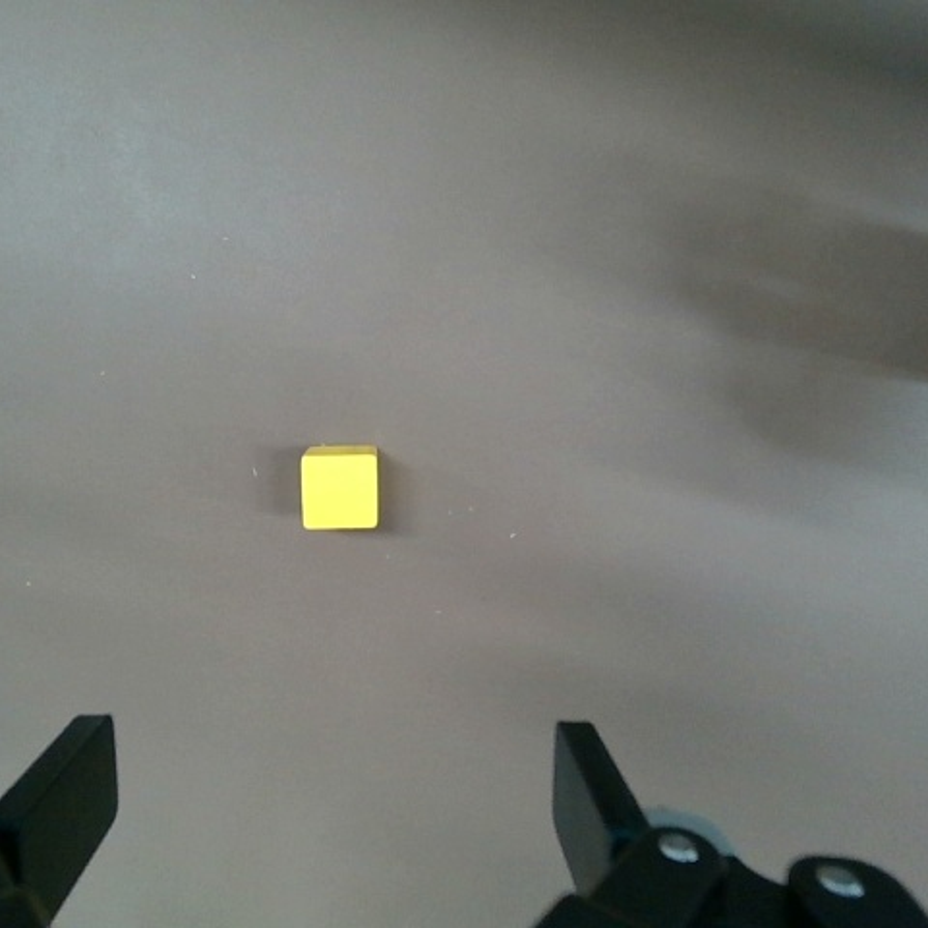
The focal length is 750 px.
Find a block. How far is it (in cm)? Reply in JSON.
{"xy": [339, 490], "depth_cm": 49.4}
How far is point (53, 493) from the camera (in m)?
0.549
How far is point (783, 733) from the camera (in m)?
0.565
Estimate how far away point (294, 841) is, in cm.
58.9
